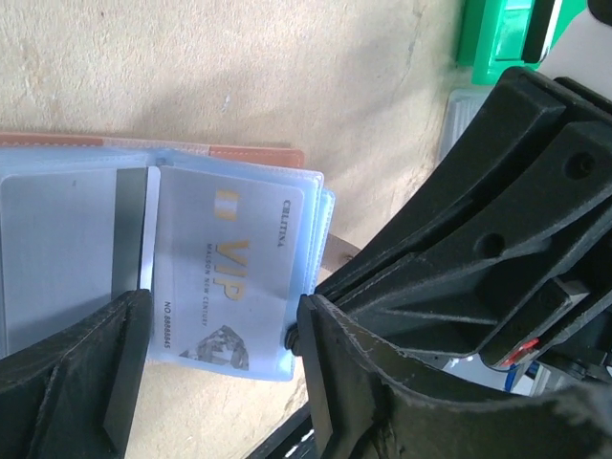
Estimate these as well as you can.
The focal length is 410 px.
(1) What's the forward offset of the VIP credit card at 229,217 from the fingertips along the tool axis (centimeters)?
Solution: Around 2.4 cm.
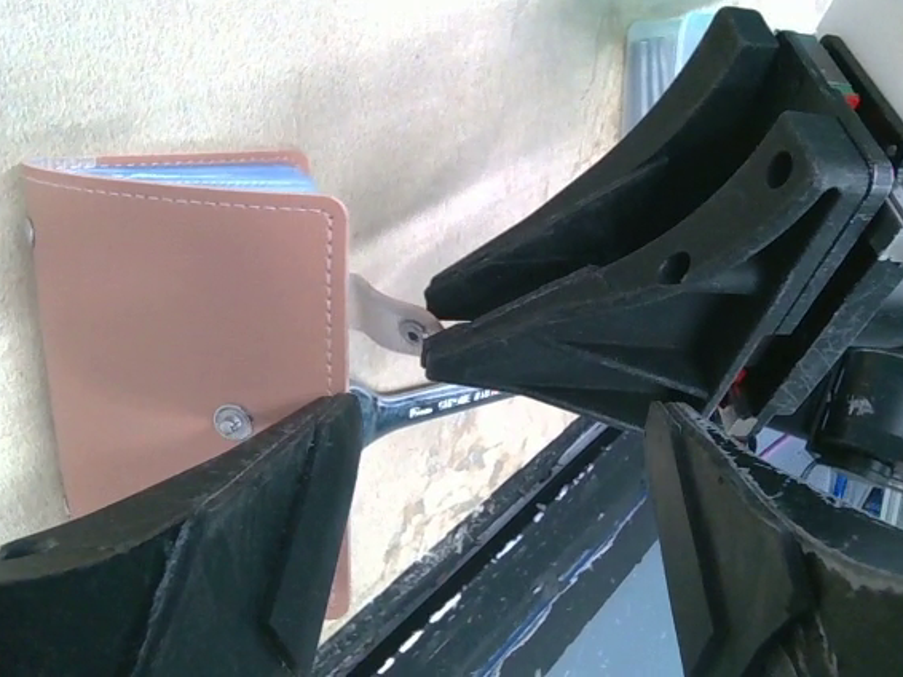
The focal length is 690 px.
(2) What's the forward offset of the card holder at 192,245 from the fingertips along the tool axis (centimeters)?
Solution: Around 2.8 cm.
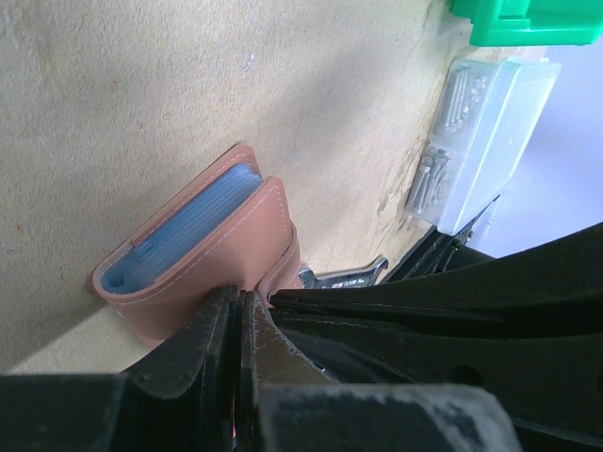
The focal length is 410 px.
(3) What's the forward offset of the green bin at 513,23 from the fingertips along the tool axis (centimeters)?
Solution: Around 15.7 cm.
